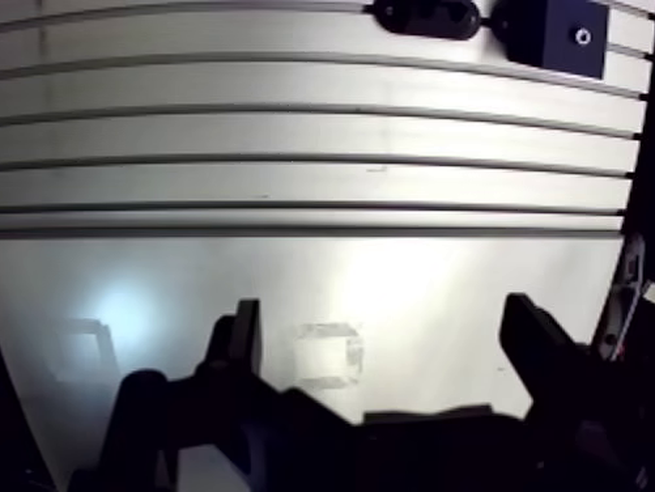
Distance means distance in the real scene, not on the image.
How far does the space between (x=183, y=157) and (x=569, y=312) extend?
0.51 metres

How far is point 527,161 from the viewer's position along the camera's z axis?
524 mm

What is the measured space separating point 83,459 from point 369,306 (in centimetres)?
47.2

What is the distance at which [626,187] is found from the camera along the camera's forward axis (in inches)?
21.55

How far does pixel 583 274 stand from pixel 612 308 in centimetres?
8.7

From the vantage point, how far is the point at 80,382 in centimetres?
56.2

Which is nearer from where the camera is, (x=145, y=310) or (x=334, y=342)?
(x=145, y=310)

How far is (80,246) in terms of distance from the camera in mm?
488

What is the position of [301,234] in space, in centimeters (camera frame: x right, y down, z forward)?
(-2.7, -1.1, 51.6)

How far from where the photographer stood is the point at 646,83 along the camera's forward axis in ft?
1.61

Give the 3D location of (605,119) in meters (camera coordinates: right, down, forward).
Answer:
(0.326, -0.146, 0.507)

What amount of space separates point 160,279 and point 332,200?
201 mm

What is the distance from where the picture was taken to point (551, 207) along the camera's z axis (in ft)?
1.81

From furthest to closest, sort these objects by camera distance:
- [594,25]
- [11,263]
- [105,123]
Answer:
[11,263] → [105,123] → [594,25]

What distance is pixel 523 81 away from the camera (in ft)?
1.58

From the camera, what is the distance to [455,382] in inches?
24.80

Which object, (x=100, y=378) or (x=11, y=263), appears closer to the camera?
(x=11, y=263)

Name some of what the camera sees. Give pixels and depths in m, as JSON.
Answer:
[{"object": "blue block", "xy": [553, 34], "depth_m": 0.394}, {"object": "table", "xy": [266, 130], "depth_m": 0.476}]
